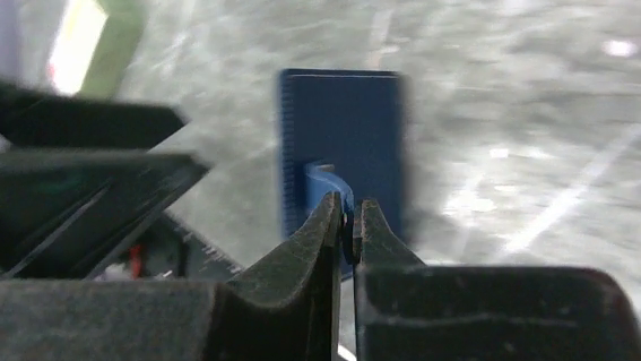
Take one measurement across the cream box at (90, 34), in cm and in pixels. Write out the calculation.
True size ≈ 6.8 cm
Edge pixels: (60, 24), (136, 49)
Size in pixels = sqrt((136 - 60)^2 + (49 - 24)^2) = 80 px
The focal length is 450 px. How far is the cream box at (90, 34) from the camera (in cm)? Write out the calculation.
Depth = focal length * true size / size in pixels = 450 * 6.8 / 80 = 38.2 cm
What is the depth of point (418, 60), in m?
0.235
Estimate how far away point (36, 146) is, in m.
0.222
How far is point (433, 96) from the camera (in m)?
0.233
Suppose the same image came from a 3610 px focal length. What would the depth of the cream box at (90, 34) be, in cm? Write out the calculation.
Depth = focal length * true size / size in pixels = 3610 * 6.8 / 80 = 306.9 cm
